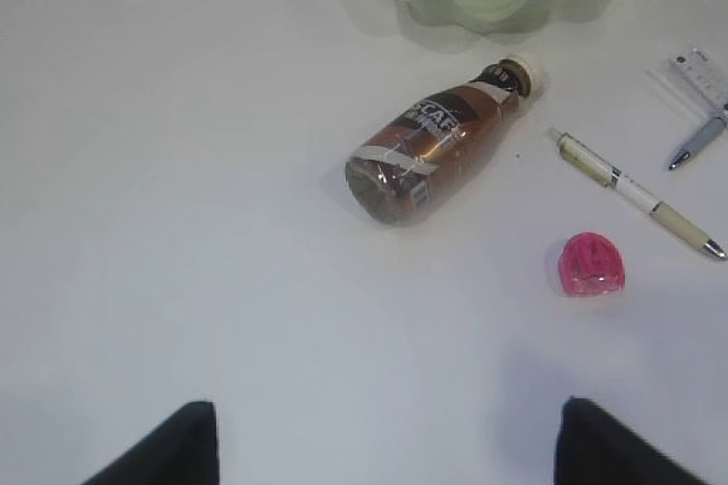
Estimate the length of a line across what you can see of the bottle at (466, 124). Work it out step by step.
Physical size ≈ 16.3 cm
Edge pixels: (360, 206), (537, 70)
Apparent size = √((537 − 360)² + (206 − 70)²) = 223 px
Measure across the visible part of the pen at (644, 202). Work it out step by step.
Physical size ≈ 14.5 cm
Edge pixels: (553, 137), (726, 260)
Apparent size = √((726 − 553)² + (260 − 137)²) = 212 px
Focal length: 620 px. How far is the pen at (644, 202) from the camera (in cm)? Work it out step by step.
Distance = focal length × physical size ÷ apparent size = 620 × 14.5 ÷ 212 = 42.4 cm
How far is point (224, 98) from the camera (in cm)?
50.7
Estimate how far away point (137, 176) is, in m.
0.479
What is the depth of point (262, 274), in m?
0.434
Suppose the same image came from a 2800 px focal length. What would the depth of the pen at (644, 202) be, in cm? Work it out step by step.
Distance = focal length × physical size ÷ apparent size = 2800 × 14.5 ÷ 212 = 191.5 cm
